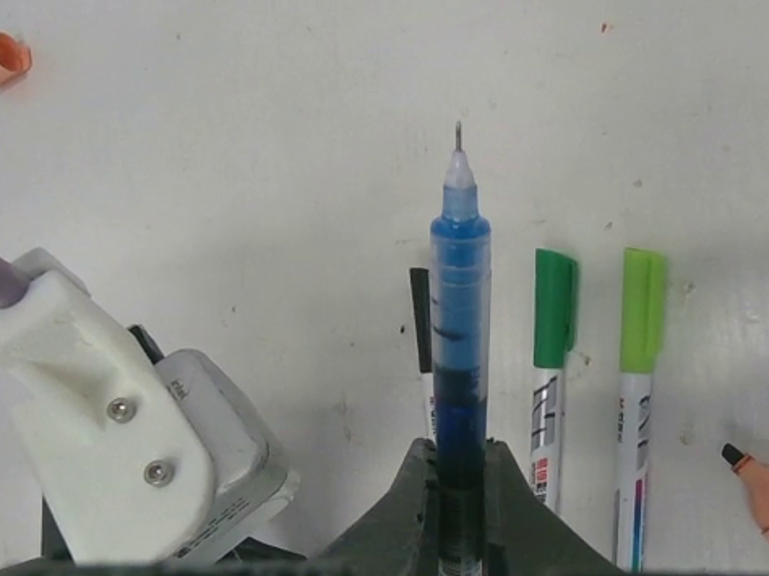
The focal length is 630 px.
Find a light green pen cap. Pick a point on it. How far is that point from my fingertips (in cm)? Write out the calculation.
Where the fingertips would meet: at (465, 457), depth ≈ 14.9 cm
Light green pen cap: at (643, 265), depth ≈ 20.4 cm
Forward = object depth - fingertip depth = 20.4 - 14.9 = 5.5 cm
Right of the fingertips ≈ 5.7 cm
Down from the fingertips ≈ -5.6 cm
Straight-line distance = √(forward² + right² + down²) = √(5.5² + 5.7² + (-5.6)²) = 9.7 cm
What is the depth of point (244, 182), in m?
0.303
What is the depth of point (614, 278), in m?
0.219
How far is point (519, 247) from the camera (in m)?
0.236
